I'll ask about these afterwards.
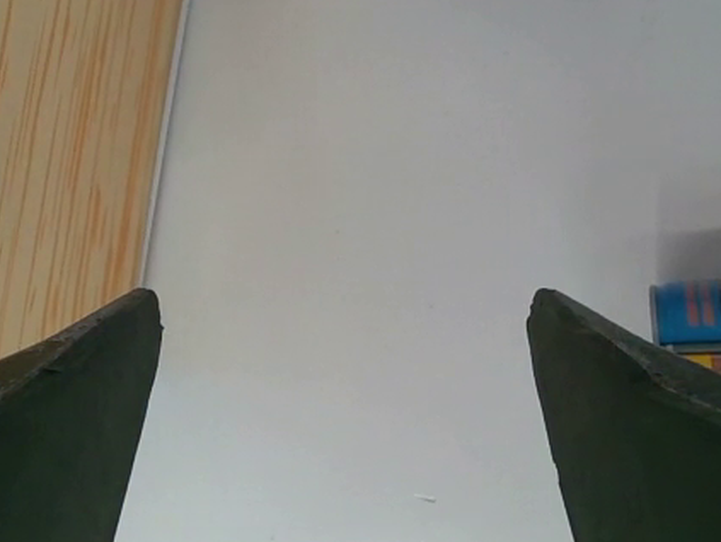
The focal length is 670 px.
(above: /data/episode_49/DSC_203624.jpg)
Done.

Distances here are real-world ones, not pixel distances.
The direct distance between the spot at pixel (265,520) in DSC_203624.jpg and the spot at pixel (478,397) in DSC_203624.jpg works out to 17 cm.
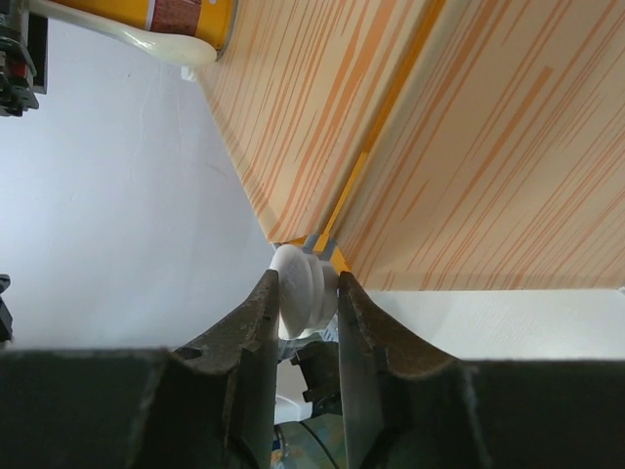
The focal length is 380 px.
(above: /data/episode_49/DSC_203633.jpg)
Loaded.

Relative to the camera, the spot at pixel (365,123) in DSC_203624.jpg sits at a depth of 45 cm.
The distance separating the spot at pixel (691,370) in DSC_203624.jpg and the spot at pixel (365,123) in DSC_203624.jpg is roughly 37 cm.
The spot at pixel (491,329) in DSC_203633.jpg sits 42 cm from the camera.
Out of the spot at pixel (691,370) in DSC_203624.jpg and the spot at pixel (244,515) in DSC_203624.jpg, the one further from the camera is the spot at pixel (244,515) in DSC_203624.jpg.
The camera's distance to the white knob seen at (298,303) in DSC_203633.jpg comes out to 13 cm.
